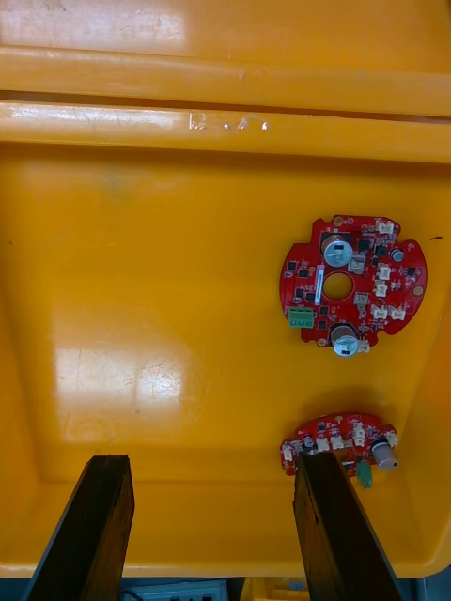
pixel [407, 77] depth (cm): 14.2
less depth (pixel [251, 553] vs pixel [308, 178]): pixel [308, 178]
viewer distance to pixel [354, 14] (cm): 18.7
est. distance pixel [232, 377] to pixel [94, 337] (cm): 10.4
Euclidean pixel [251, 553]–pixel [241, 42] (cm): 34.2
pixel [354, 14] to pixel [308, 178] dist (cm): 8.3
pixel [94, 337] depth estimate (cm): 25.9
